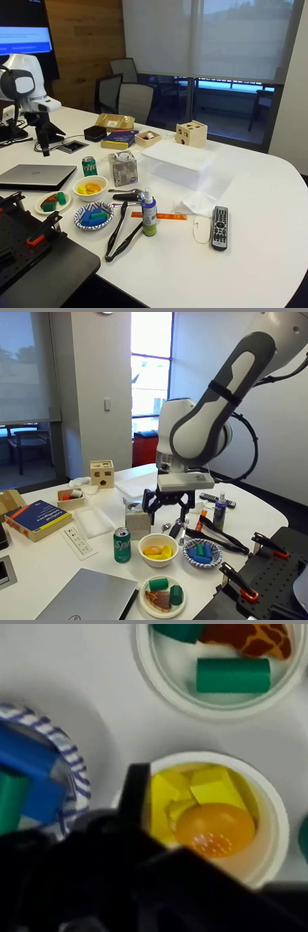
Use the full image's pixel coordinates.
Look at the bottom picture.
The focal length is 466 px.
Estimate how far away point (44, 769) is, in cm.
40.2
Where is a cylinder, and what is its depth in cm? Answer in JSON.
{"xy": [233, 675], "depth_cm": 39.3}
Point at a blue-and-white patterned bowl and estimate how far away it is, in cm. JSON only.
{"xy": [77, 768], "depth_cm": 39.6}
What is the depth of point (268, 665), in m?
0.398
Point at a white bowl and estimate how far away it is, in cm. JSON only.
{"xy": [277, 815], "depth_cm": 39.3}
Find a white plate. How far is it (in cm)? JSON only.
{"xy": [228, 711], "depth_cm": 41.6}
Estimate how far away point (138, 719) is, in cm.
42.2
